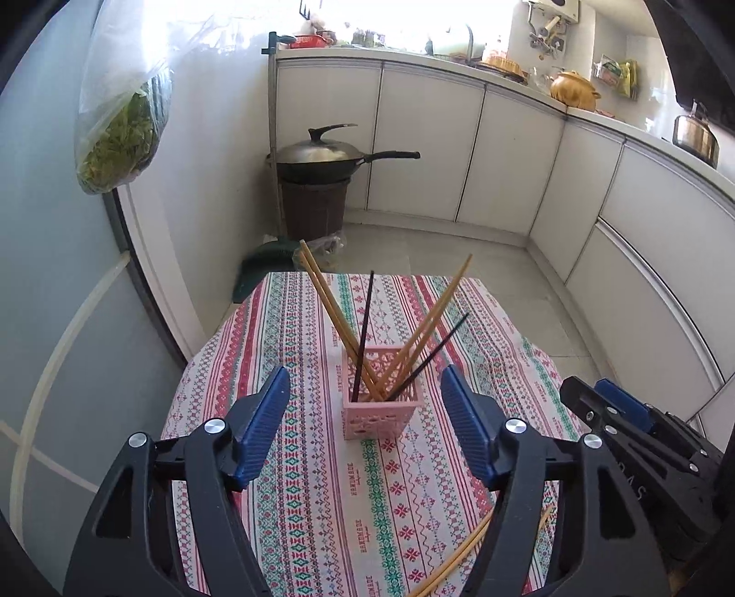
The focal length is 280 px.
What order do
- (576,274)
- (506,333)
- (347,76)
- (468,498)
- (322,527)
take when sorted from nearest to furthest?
1. (322,527)
2. (468,498)
3. (506,333)
4. (347,76)
5. (576,274)

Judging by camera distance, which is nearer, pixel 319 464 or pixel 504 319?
pixel 319 464

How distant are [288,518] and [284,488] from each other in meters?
0.037

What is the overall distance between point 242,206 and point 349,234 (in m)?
0.490

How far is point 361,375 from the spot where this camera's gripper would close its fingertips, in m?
0.169

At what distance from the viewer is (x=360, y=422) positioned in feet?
0.909

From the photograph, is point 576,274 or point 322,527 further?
point 576,274

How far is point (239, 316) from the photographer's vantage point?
0.458 meters

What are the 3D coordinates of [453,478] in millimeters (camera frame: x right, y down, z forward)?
(103, 213, 279)

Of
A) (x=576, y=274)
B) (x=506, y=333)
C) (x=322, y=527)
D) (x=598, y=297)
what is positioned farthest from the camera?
(x=576, y=274)

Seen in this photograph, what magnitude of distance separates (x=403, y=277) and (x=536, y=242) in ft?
3.197

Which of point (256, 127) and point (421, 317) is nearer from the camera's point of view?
point (421, 317)

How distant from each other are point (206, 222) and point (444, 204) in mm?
945

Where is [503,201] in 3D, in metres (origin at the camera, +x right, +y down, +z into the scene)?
(0.609, -0.440, 1.112)

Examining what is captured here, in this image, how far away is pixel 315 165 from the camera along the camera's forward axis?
2.469 feet

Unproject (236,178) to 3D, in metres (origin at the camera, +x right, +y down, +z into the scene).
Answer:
(-0.391, -0.362, 0.726)

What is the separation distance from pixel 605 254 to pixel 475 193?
0.612 meters

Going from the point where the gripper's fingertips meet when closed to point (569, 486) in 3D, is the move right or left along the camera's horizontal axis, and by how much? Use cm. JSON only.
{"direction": "right", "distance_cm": 6.0}

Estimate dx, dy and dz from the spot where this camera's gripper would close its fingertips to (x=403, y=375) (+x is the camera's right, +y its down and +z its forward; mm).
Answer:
(36, 43, 151)

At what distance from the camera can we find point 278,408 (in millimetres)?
98

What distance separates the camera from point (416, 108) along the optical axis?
87.5 centimetres

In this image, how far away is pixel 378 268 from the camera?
1.024m

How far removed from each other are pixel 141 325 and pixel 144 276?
0.071m

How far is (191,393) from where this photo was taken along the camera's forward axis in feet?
1.057

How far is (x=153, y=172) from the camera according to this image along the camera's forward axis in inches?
10.12

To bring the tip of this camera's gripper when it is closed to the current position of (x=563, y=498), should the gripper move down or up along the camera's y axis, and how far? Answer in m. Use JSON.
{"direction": "down", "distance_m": 0.025}

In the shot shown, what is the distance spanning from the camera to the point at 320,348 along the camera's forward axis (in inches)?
15.98
